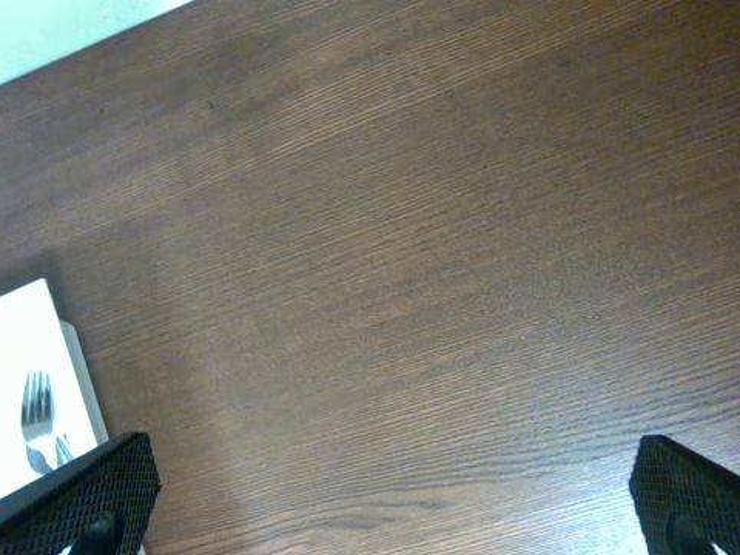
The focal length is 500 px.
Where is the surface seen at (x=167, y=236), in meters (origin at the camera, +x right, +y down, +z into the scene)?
(-0.154, -0.031, 0.387)

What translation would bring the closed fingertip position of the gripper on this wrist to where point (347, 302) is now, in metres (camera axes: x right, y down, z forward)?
(-0.019, -0.016, 0.265)

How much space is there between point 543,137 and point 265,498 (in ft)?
1.059

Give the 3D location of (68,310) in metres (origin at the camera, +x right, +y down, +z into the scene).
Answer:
(-0.234, 0.026, 0.397)

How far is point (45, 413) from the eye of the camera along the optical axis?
36.9 cm

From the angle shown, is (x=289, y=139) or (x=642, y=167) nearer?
(x=642, y=167)

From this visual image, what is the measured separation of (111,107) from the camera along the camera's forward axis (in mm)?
402

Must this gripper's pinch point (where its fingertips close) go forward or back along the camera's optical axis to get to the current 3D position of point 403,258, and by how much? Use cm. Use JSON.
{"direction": "forward", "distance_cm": 26.0}

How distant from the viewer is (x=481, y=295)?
34.4cm

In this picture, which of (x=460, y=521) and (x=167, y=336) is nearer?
(x=460, y=521)

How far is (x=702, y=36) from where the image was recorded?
0.331 metres

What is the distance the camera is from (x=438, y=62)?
36.1 centimetres

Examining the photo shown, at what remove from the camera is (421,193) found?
356mm

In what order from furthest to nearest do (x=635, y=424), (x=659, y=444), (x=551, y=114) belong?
(x=551, y=114)
(x=635, y=424)
(x=659, y=444)

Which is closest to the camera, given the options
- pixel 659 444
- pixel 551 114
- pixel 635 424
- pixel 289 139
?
pixel 659 444

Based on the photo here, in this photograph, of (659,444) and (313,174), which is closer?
(659,444)

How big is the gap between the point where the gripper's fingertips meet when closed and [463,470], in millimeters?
270

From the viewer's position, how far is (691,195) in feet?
1.067

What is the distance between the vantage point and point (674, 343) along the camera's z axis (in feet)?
1.054

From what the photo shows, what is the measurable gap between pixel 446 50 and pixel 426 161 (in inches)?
3.28

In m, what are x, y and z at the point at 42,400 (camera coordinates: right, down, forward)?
(-0.238, 0.089, 0.371)

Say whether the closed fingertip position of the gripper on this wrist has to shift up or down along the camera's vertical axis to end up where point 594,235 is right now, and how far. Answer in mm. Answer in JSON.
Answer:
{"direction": "up", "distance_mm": 63}

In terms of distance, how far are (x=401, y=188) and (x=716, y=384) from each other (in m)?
0.247

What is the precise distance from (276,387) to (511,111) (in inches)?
10.18

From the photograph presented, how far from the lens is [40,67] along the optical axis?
16.37 inches

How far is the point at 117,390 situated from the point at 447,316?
25.5 cm

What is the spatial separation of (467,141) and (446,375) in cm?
16.6
